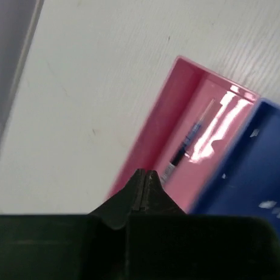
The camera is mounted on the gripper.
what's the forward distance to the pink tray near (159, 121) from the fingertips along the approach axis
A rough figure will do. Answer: Approximately 4 inches.
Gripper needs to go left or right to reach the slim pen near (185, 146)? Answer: Easy: right.
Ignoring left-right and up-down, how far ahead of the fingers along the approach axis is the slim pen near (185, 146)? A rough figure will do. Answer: Roughly 3 inches.
